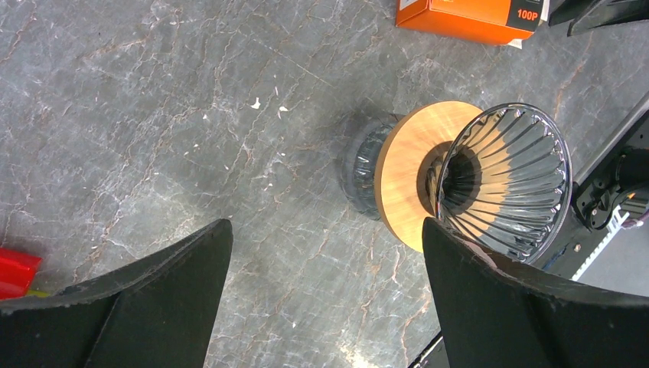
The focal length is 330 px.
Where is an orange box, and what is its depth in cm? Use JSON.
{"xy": [492, 22], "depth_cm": 30.9}
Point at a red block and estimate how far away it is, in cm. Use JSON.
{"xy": [19, 264], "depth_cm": 24.2}
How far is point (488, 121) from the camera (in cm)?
20.2
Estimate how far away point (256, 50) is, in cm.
29.5
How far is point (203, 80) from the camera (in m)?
0.285
